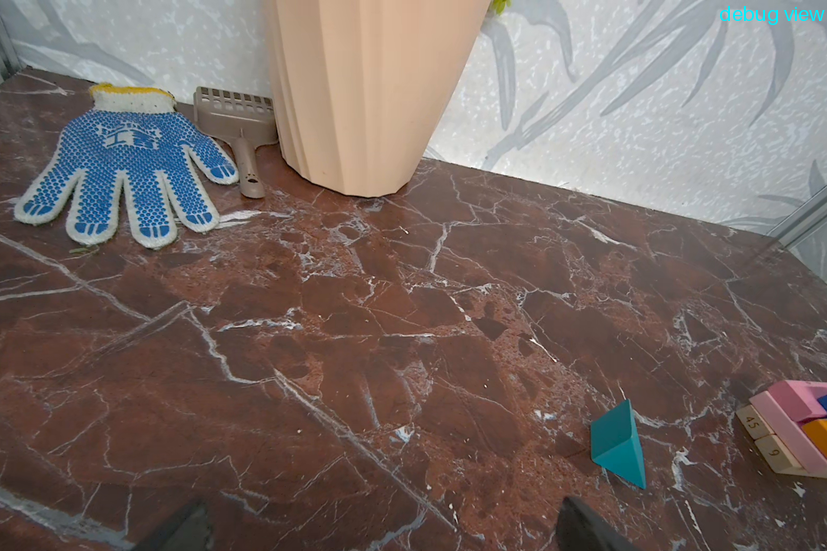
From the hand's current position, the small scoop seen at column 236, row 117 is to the left.
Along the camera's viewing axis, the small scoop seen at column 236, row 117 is 36.8cm out.
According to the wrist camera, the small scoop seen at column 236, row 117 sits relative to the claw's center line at 9.4cm up.
